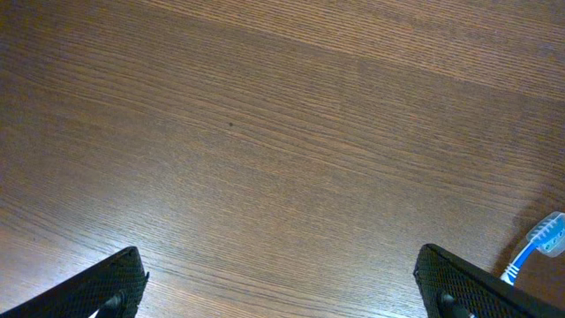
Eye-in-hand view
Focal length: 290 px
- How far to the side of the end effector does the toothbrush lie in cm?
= 23.2 to the right
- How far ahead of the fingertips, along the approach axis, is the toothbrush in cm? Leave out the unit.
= 12.5
